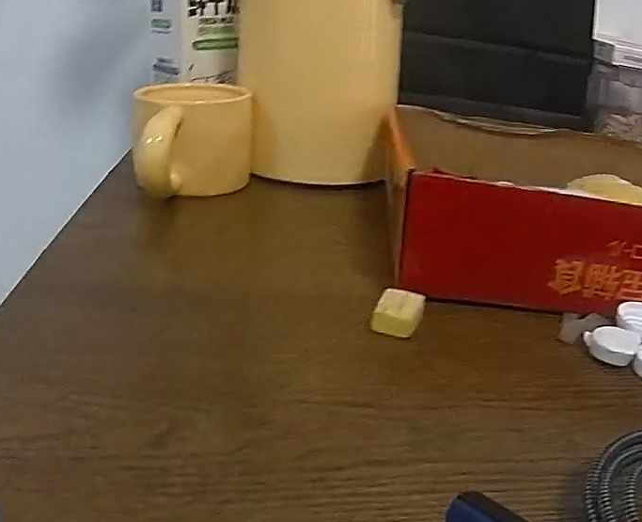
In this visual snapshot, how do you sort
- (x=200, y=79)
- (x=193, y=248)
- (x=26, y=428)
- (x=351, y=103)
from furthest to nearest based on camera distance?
1. (x=200, y=79)
2. (x=351, y=103)
3. (x=193, y=248)
4. (x=26, y=428)

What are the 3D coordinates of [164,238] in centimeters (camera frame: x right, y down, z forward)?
(-10.4, -1.6, 46.0)

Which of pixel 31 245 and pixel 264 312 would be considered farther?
pixel 31 245

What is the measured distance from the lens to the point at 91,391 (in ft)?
0.95

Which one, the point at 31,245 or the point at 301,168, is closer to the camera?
the point at 301,168

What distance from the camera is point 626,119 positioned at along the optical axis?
2.305 ft

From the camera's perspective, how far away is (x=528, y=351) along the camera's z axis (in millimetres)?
355

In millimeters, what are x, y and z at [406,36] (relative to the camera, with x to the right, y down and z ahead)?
(91, -228, 689)

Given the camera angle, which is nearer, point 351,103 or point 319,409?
point 319,409

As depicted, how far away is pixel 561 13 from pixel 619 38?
17.4cm

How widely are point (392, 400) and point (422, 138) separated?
328mm

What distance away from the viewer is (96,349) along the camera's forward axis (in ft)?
1.06

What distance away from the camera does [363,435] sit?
277 mm

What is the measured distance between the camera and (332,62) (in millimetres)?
550

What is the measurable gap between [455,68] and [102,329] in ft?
1.63

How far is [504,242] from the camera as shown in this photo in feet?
1.23

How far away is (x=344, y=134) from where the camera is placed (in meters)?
0.57

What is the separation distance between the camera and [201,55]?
2.040 feet

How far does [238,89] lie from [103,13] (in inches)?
12.04

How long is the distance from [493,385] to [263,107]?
1.103ft

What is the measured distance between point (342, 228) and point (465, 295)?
0.14 meters

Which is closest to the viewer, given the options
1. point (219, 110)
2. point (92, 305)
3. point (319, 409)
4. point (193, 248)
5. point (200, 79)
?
point (319, 409)

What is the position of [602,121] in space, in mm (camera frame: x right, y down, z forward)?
(307, -153, 709)
